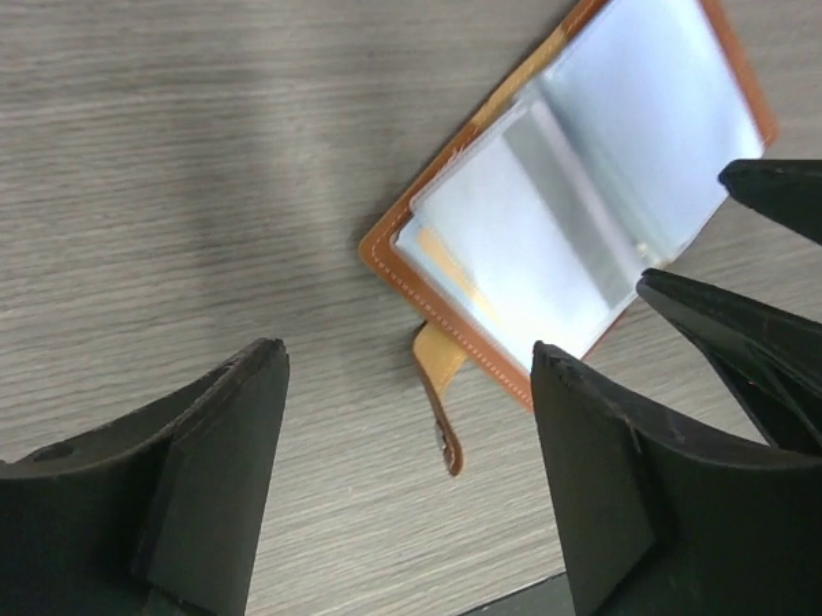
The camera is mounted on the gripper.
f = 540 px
Operator: Sideways adjustment for the card holder located at <590, 107>? Answer in a sentence.
Robot: Compared with the fingertips, the card holder located at <590, 107> sits off to the side by 63 mm to the right.
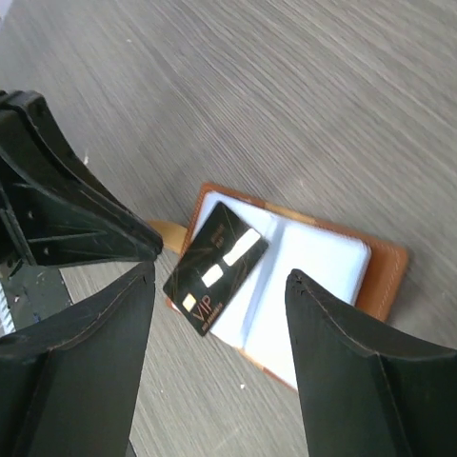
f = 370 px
Operator: Sideways adjustment for the black card? Answer in a sentence.
Robot: Compared with the fingertips, the black card sits off to the side by 4 mm to the right.
